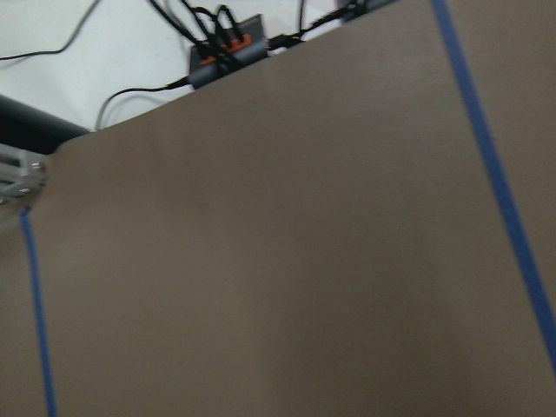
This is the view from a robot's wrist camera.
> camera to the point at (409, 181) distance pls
Maybe 0.290 metres.
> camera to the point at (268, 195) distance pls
Maybe 0.322 metres.
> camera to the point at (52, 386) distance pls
Maybe 0.365 metres.
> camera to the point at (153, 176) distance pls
Maybe 0.358 metres.
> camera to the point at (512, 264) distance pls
Maybe 0.264 metres.
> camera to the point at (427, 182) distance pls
Maybe 0.286 metres.
